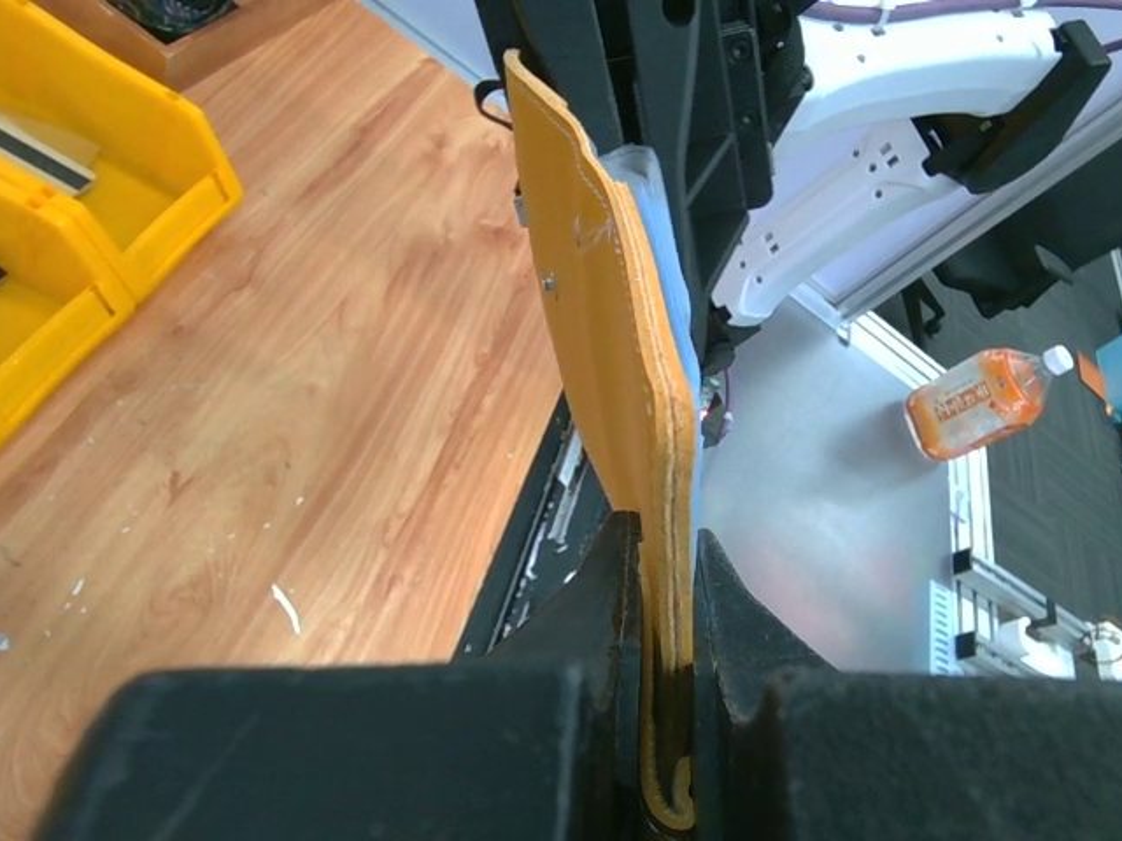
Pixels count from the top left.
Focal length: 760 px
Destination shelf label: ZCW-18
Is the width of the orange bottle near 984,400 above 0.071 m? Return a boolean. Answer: true
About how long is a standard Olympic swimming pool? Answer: 50 metres
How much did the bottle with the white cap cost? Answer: I can't tell the bottle's price from the photo.
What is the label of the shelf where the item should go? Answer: The destination shelf label is ZCW-18.
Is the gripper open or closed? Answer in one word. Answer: Closed
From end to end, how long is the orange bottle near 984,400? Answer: 0.204 m
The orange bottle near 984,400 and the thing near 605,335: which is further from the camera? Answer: the orange bottle
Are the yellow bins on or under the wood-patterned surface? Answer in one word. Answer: On
